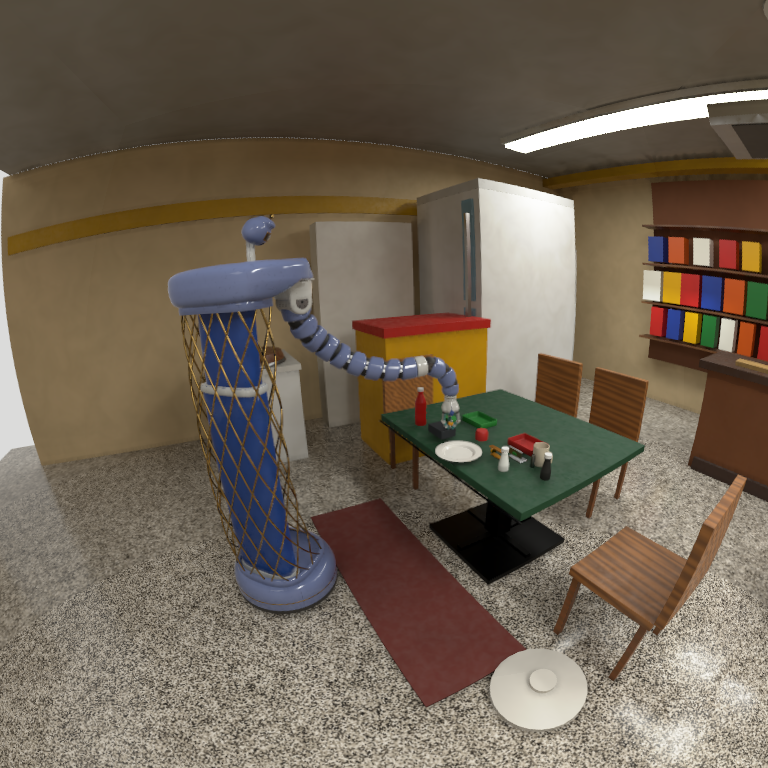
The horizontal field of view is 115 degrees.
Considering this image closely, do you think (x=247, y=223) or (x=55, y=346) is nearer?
(x=247, y=223)

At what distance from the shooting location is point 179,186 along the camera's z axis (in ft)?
10.349

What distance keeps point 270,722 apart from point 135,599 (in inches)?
44.99

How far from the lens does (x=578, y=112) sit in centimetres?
261.9

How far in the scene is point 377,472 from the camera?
10.460ft

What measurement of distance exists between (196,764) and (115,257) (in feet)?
13.311

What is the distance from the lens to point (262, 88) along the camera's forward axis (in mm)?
2287

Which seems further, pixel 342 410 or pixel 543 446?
pixel 342 410

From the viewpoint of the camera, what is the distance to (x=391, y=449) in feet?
10.426

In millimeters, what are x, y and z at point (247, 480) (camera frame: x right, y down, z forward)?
(-592, 418, 1551)

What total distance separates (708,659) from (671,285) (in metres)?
4.138

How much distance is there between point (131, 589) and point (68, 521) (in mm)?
1188

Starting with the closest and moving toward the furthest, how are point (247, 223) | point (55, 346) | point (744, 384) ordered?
1. point (247, 223)
2. point (744, 384)
3. point (55, 346)

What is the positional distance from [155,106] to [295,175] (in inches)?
69.24

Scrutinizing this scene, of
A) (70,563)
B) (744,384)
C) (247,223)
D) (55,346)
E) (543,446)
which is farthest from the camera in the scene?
(55,346)

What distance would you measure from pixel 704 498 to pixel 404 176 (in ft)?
15.110

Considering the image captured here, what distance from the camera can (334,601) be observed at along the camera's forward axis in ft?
5.931

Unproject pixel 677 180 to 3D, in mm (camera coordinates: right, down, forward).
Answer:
(3830, -2655, 3446)

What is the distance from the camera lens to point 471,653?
4.660 feet

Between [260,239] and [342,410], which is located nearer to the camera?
[260,239]

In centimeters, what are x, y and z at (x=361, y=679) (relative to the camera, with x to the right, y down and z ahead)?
(-9.9, 129.7, 132.8)

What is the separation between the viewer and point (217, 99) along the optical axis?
231.7cm

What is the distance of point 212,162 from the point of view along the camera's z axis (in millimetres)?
3230
